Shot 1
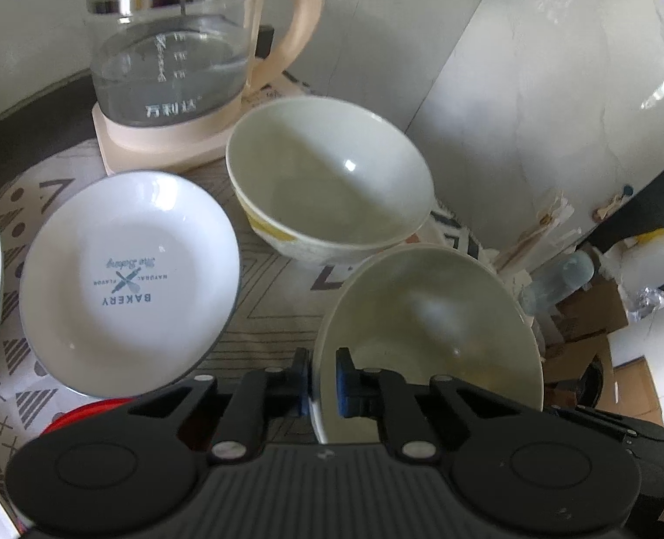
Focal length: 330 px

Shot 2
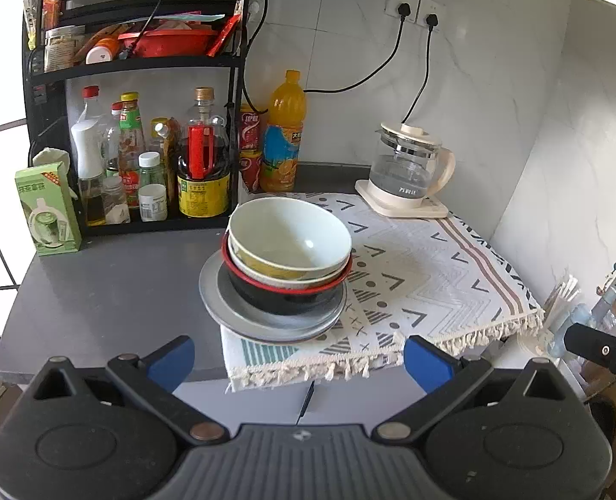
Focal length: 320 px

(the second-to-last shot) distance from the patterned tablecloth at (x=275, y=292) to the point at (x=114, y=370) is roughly 129 mm
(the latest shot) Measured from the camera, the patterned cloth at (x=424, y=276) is 560 mm away.
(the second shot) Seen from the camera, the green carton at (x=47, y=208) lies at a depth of 391 mm.
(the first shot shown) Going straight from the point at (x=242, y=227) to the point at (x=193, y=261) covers 48 mm.
